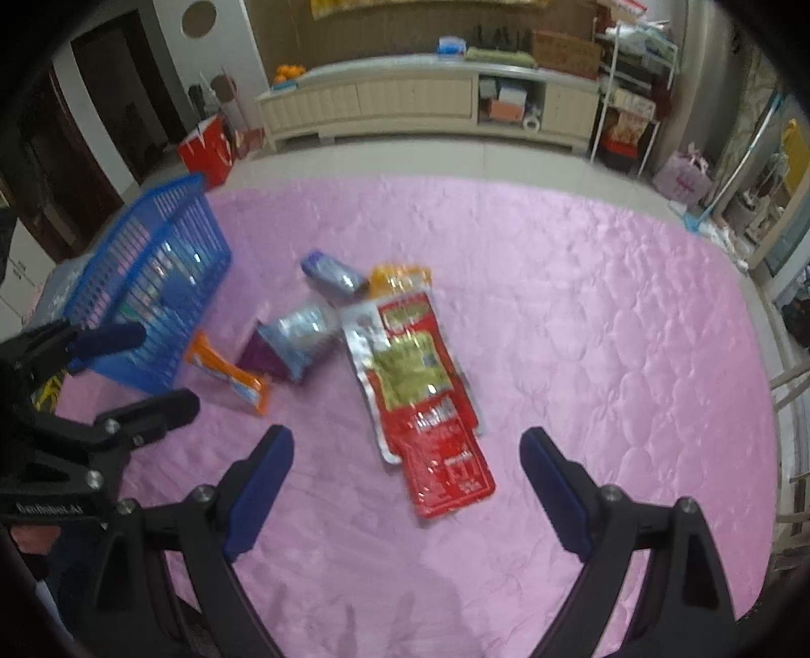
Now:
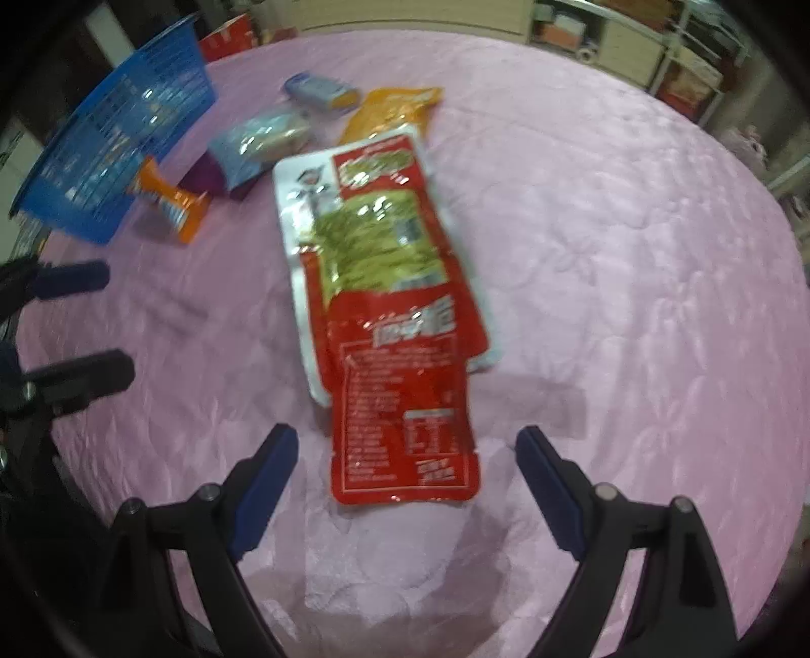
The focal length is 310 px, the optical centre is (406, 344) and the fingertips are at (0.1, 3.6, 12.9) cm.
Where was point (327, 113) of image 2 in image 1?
[348, 301]
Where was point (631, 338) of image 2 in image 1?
[574, 442]
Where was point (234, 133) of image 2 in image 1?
[280, 325]
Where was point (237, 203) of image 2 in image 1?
[298, 385]
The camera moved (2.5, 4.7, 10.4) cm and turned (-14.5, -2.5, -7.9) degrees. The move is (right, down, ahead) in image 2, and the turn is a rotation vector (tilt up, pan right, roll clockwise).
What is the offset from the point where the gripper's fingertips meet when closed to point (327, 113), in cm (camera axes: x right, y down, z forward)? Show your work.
Match in image 1: (348, 301)
Lens distortion: too large to triangulate
Estimated depth ≈ 17.2 cm
Right of the camera ≈ -5.7 cm
Down from the camera ≈ -16.6 cm
Offset = (right, down, depth) - fingertips = (-5.7, -16.6, 17.2) - (0.1, 3.6, 12.9) = (-5.8, -20.2, 4.3) cm
If I closed now, would that point be between the fingertips? no
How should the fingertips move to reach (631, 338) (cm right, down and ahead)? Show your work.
Match in image 1: (574, 442)
Lens distortion: too large to triangulate
Estimated depth ≈ 13.3 cm
Right of the camera ≈ 12.0 cm
Down from the camera ≈ -0.3 cm
Offset = (right, down, depth) - fingertips = (12.0, -0.3, 13.3) - (0.1, 3.6, 12.9) = (11.9, -3.9, 0.4) cm
If I closed now, would that point be between the fingertips? no
